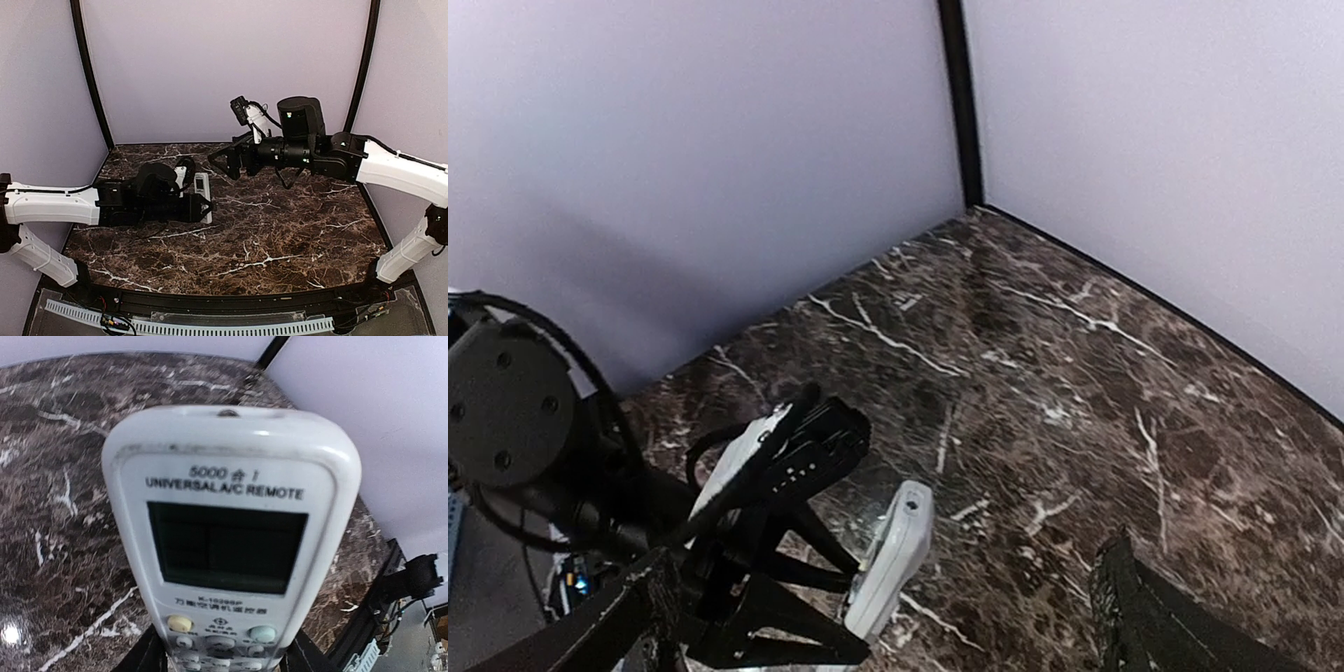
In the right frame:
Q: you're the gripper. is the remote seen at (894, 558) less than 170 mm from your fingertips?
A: yes
